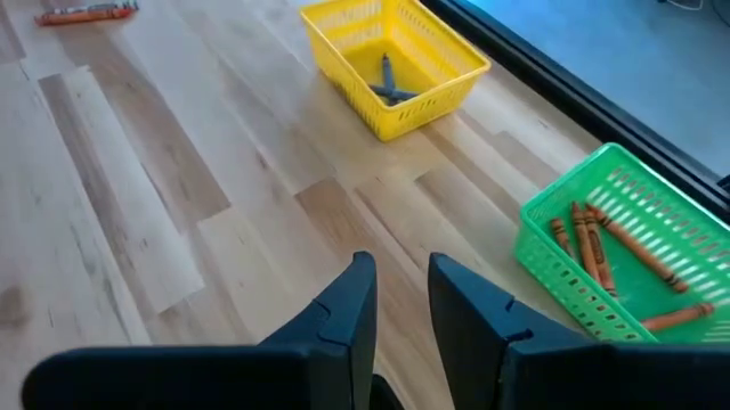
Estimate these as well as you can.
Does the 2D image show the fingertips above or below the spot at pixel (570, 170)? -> The fingertips appear below the spot at pixel (570, 170) in the 2D image.
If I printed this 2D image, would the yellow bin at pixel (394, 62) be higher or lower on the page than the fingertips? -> The yellow bin at pixel (394, 62) is higher in the 2D image.
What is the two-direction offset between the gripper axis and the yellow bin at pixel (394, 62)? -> Move the gripper 0.5 in right and 2.4 in up.
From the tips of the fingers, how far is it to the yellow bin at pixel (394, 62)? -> Distance is 13.0 in.
